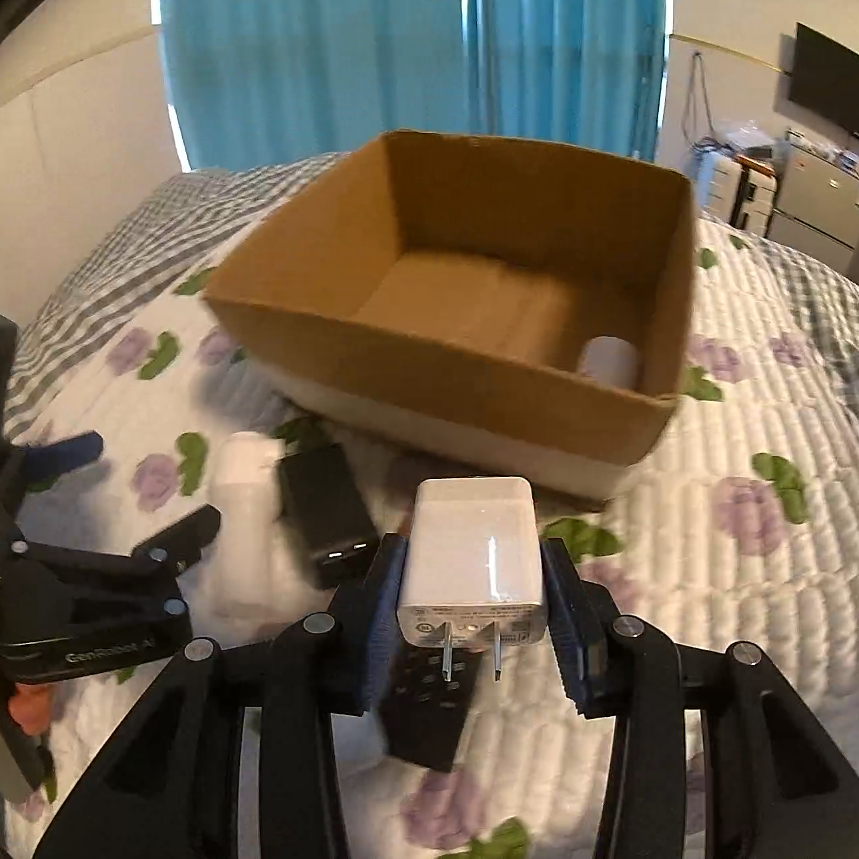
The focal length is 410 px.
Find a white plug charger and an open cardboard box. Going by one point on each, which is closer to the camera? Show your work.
White plug charger: at (474, 559), depth ~ 10.7 cm
Open cardboard box: at (447, 365), depth ~ 13.6 cm
Compare the depths: 10.7 < 13.6
Closer: white plug charger
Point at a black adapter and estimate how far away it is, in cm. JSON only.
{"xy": [327, 513], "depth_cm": 18.3}
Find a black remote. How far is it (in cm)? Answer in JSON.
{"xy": [431, 706], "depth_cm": 14.9}
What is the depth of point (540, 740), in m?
0.140
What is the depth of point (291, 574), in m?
0.195
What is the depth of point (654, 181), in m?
0.199
